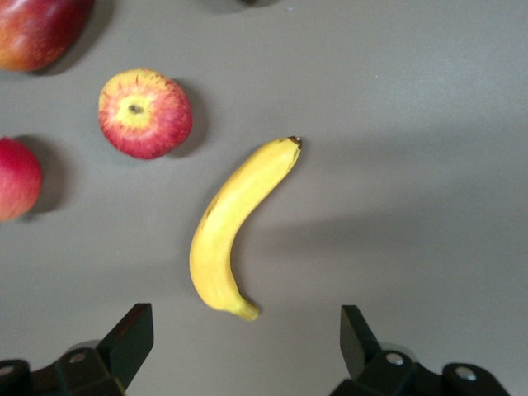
[request] Coming at the apple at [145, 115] from the side opposite the gripper: is that from the left or right in the image?
[reply] left
[request] If the banana tows the plain red round fruit at [21, 172] behind it, which way is the pair heading in the image, left or right?
[reply] right
[request] If the arm picks up objects in order from the left of the image to the right, which does it grab first, the apple or the banana?
[reply] the apple
